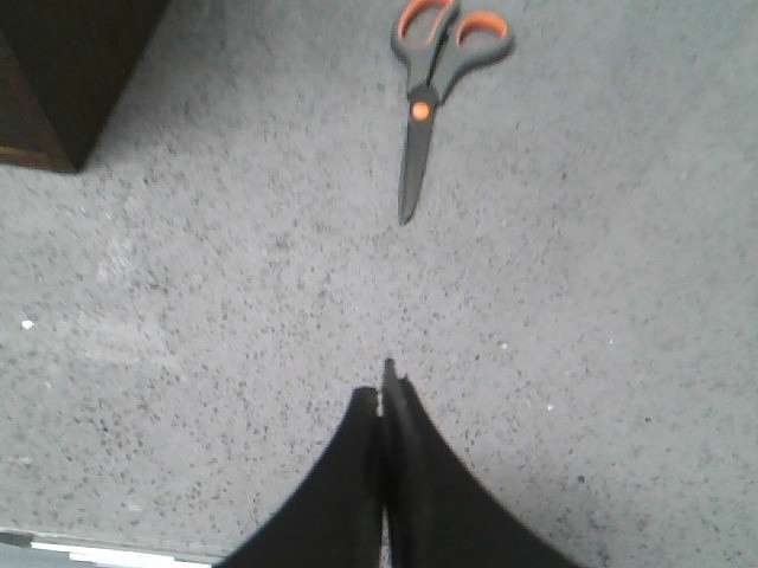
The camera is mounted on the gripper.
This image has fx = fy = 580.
### Looking at the image, how far left or right of the fingertips is the scissors seen at (438,62)? Answer in a sentence.
The left/right displacement of the scissors seen at (438,62) relative to the tool tip is 36 millimeters right.

### Would the hand remain short of the scissors seen at (438,62) following a 600 millimeters forward move along its axis?
nope

